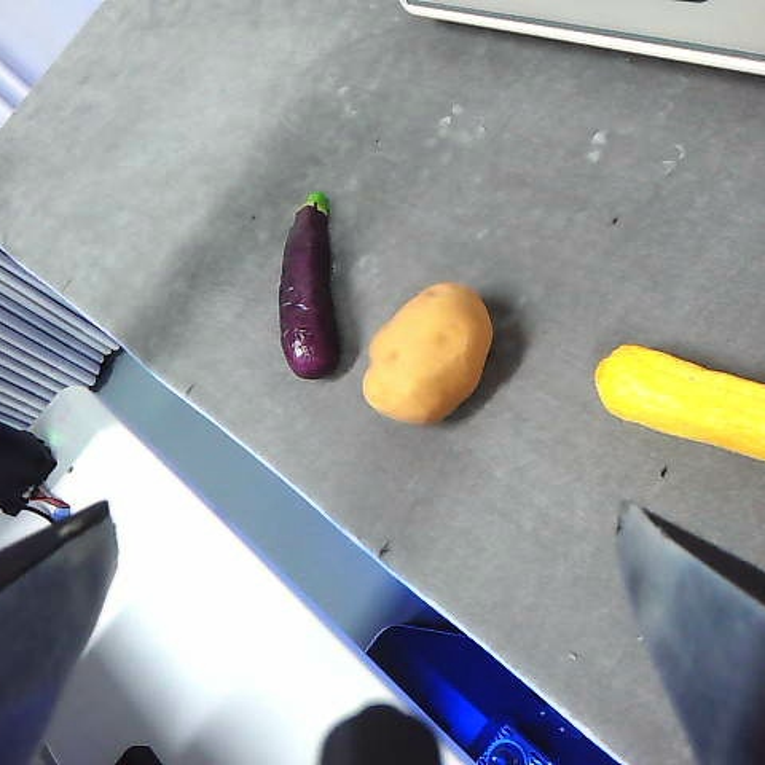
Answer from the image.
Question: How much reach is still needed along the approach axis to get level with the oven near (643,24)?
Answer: 36.6 cm.

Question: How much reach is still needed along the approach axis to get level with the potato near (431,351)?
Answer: 26.6 cm.

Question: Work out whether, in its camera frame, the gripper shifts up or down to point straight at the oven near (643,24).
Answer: Shift up, then it points at the oven near (643,24).

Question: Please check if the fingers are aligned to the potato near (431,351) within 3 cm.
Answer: No.

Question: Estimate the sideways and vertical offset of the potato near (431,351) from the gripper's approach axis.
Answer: In the gripper frame, pointing the fingers straight at the potato near (431,351) calls for a shift of 3.5 cm to the right and 5.8 cm down.

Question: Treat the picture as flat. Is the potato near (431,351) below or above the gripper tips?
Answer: In the picture, the potato near (431,351) is above the gripper tips.

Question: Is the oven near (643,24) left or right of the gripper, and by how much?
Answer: Around 16.5 cm to the right.

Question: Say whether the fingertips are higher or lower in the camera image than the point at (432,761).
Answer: In the camera image, the fingertips appear higher than the point at (432,761).

